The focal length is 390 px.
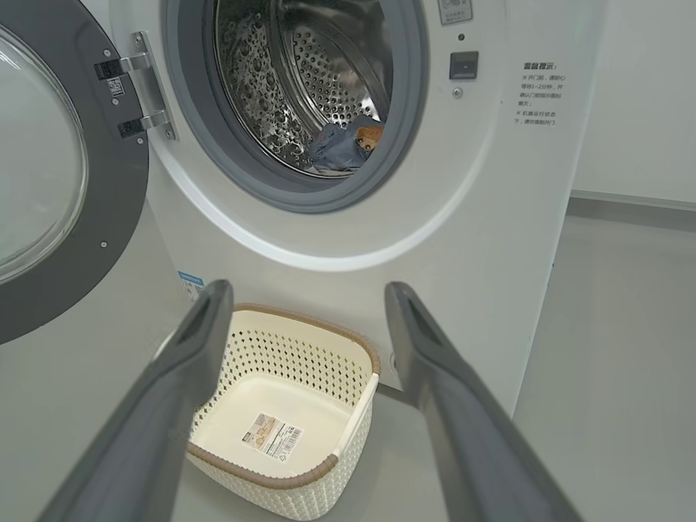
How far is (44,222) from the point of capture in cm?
36.3

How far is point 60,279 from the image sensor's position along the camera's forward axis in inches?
16.24

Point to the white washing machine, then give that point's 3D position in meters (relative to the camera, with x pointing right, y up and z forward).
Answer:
[484,234], at (0.125, 0.026, 0.382)

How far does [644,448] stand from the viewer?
52.7 cm

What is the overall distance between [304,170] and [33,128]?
0.313 meters

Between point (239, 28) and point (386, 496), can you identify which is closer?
point (386, 496)

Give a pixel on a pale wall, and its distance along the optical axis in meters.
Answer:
(682,90), 0.764 meters

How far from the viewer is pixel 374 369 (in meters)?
0.467

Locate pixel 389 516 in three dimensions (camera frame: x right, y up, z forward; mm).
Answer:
(49, -302, 470)

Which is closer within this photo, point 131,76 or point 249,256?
point 131,76

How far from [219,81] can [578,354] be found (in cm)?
67.2

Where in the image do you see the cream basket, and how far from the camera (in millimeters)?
(354,419), 404 millimeters

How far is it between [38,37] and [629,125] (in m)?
0.989

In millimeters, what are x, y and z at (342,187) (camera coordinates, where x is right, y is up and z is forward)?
(-7, 83, 434)

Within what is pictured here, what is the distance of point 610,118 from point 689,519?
693 mm

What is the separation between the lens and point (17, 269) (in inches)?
13.91

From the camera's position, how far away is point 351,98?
709 millimetres

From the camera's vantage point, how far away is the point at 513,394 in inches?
19.03

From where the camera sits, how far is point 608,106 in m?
0.819

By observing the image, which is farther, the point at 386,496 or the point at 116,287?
the point at 116,287
